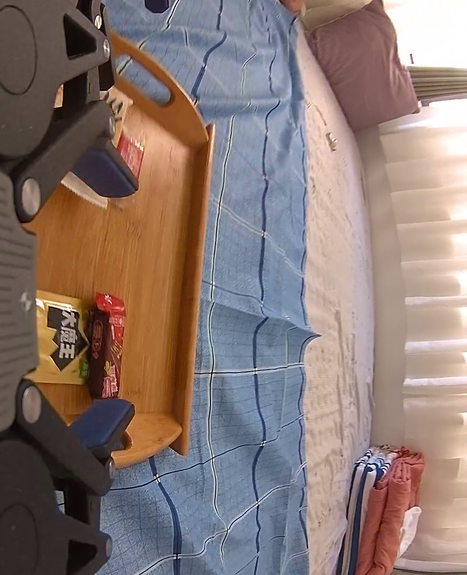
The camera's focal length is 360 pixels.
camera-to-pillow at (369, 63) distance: 121cm
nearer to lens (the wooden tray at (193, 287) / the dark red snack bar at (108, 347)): the dark red snack bar
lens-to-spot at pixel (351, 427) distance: 106cm
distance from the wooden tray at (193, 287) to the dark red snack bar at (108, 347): 13cm
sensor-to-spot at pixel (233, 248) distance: 47cm
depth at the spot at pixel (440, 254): 137cm
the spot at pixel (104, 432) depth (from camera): 10cm
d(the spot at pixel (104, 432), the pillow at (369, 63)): 162cm
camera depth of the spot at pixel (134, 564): 26cm
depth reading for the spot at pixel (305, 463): 66cm
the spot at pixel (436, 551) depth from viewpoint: 107cm
